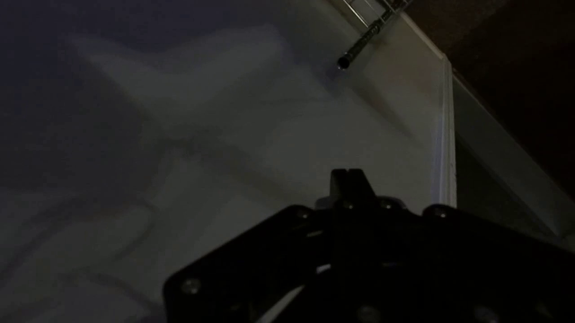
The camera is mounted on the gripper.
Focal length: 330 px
Query: How far away from the viewer does the spot at (75,105) sit in metres?
Result: ~0.272m.
Query: How far away from the viewer does the spot at (219,197) sit in metres?
Result: ~0.305m.
Query: How far away from the viewer does the spot at (466,193) sit in metres?
Result: ~1.591m.
